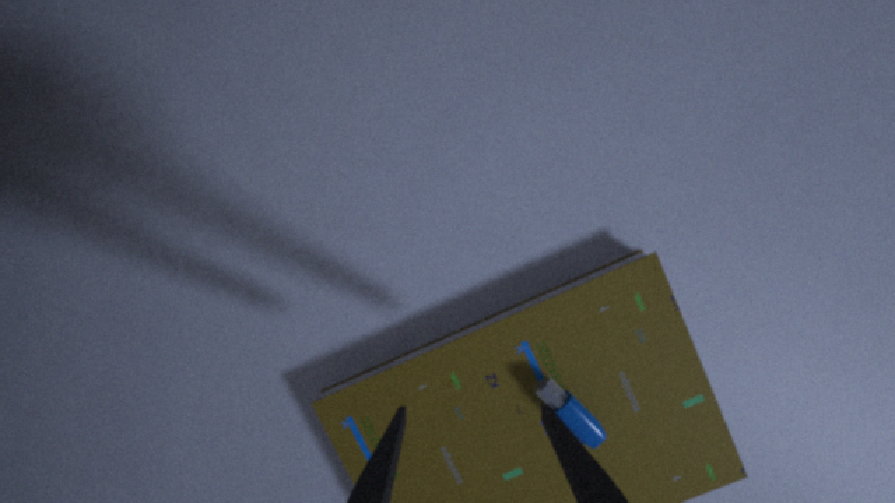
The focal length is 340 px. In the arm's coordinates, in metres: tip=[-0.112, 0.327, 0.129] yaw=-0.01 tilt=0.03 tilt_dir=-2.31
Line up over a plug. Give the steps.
Plug: at (571, 412)
Spot straight below the gripper: (470, 375)
Gap right in the picture ≈ 0.055 m
Gap up in the picture ≈ -0.016 m
Picture right, in the arm's axes = (cos(yaw), sin(yaw)) = (cos(-0.01), sin(-0.01)) = (1.000, -0.010)
Picture up, in the arm's axes = (-sin(yaw), cos(yaw)) = (0.010, 1.000)
Move = gap right × picture right + gap up × picture up = 0.055 × (1.000, -0.010) + (-0.016) × (0.010, 1.000) = (0.055, -0.017) m
Goal = tip + move = (-0.112, 0.327) + (0.055, -0.017) = (-0.057, 0.310) m
Length of the move = √(0.055² + (-0.017)²) = 0.058 m
Lined up to begin with (within 0.02 m)? 0.058 ≥ 0.02, so no
